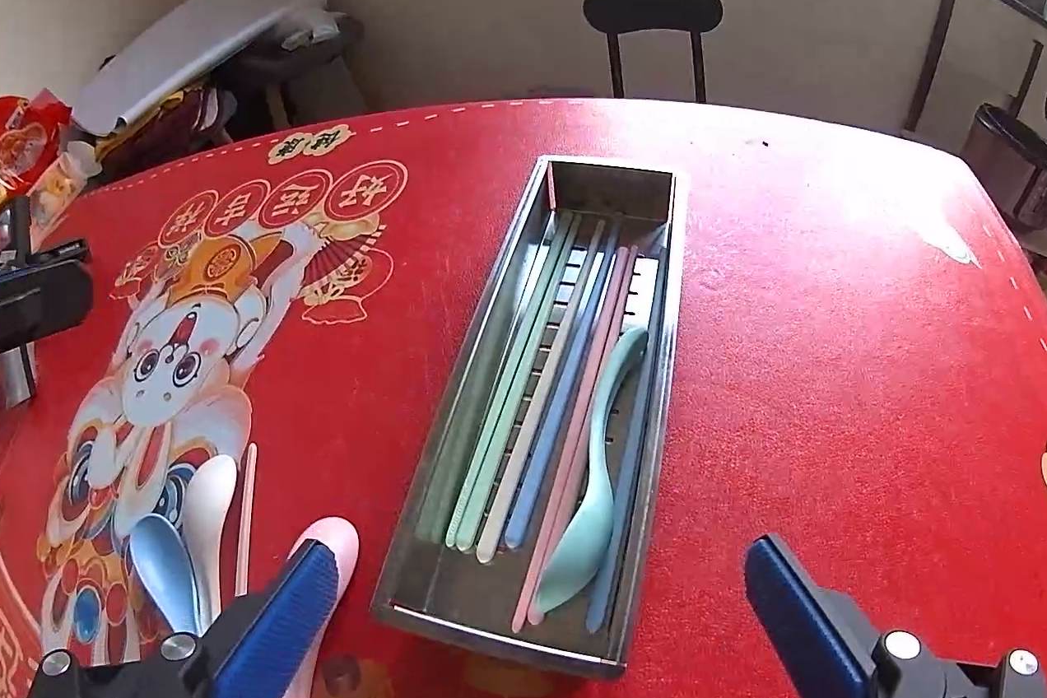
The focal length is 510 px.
The breadth of the steel tray is about 9.4 centimeters.
The teal spoon lies at roughly 20.1 centimeters from the camera.
